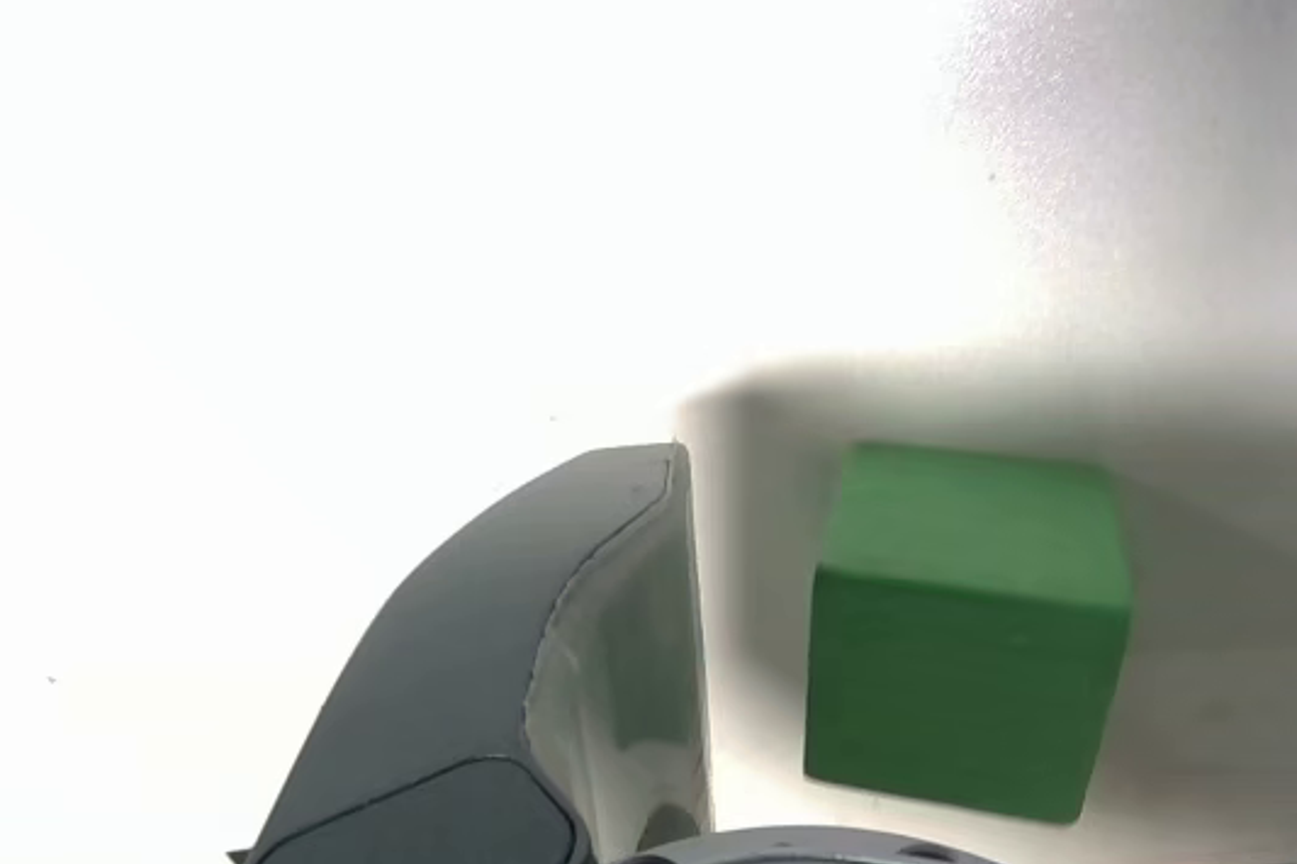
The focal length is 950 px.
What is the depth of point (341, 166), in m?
0.159
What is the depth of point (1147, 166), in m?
0.126
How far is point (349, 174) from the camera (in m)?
0.159
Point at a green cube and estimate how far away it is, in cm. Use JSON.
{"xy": [967, 629], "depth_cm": 12.4}
